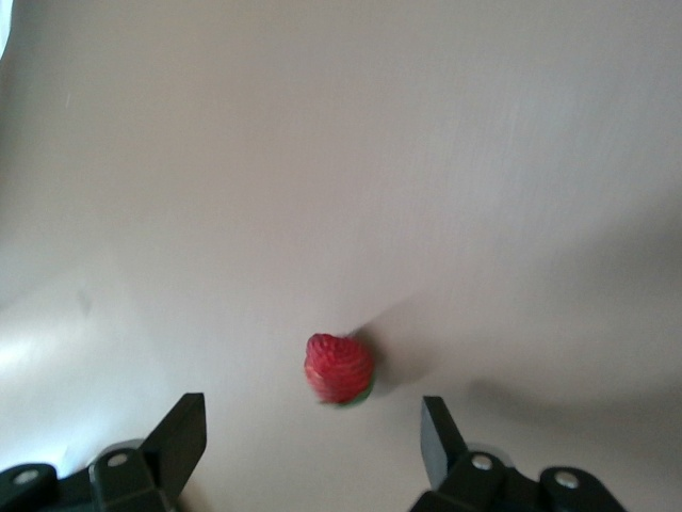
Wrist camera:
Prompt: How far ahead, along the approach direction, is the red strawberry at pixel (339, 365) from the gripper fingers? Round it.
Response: The red strawberry at pixel (339, 365): 0.03 m.

